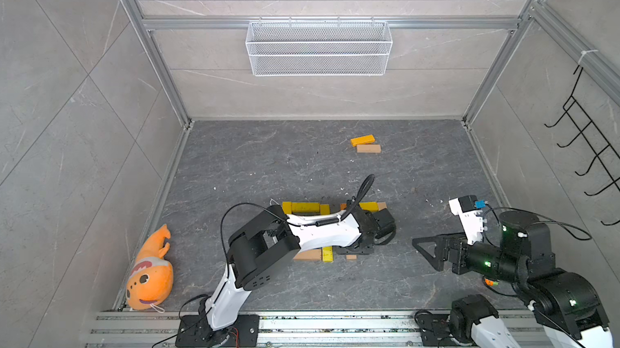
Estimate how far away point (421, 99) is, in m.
1.195
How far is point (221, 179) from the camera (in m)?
1.052
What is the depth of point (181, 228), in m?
0.926
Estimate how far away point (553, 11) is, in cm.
84.1
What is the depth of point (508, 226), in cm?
49.2
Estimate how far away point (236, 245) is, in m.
0.521
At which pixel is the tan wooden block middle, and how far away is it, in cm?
(363, 148), 112.2 cm
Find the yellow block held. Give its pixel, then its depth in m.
(297, 207), 0.962 m
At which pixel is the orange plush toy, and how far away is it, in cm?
(150, 280), 74.0 cm
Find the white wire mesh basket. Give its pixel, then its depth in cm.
(359, 52), 89.8 cm
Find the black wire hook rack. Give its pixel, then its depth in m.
(589, 130), 0.739 m
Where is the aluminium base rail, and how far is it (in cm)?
(288, 342), 74.4 cm
